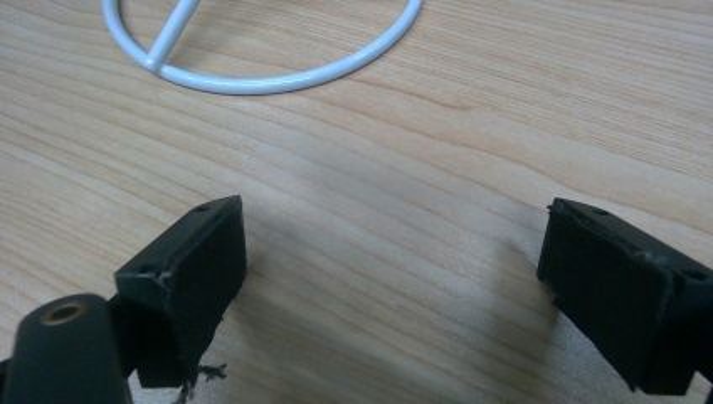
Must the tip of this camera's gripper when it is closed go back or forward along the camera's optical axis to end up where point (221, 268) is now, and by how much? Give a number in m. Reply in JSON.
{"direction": "back", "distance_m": 0.029}

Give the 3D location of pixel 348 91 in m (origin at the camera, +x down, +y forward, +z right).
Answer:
(-0.041, 0.137, -0.003)

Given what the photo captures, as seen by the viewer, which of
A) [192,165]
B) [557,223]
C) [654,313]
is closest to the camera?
[654,313]

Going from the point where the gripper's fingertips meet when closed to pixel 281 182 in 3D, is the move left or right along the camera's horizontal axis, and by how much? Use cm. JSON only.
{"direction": "left", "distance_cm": 3.3}

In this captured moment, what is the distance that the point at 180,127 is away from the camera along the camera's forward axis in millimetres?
130

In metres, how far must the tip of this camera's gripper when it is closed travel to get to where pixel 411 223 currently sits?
0.010

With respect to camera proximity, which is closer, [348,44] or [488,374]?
[488,374]

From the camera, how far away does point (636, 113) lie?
13.4 cm

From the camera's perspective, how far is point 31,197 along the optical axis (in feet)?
0.386

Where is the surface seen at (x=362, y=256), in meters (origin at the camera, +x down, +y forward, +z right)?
(0.017, 0.112, 0.002)

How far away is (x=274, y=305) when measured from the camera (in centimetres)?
10.5

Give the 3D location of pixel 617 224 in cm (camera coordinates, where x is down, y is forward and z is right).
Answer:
(0.5, 7.8, 5.7)

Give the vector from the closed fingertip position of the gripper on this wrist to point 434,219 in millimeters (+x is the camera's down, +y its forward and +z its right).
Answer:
(-1, 5, 16)

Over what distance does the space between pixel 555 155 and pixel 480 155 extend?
0.089 ft

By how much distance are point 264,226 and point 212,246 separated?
3.6 cm

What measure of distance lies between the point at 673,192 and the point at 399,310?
0.101m

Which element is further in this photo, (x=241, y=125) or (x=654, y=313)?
(x=241, y=125)

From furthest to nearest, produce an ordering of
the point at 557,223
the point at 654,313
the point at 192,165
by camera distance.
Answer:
the point at 192,165 → the point at 557,223 → the point at 654,313

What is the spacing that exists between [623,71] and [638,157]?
39 mm

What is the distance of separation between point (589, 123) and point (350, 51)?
0.309 ft

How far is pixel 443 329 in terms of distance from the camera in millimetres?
104

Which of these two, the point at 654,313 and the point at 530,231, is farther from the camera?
the point at 530,231

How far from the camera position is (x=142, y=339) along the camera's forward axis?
2.63 inches

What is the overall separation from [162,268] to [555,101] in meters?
0.140

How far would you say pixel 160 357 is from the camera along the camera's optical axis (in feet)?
0.223

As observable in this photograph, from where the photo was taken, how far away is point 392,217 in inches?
4.62

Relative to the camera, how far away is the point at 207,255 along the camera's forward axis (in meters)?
0.077
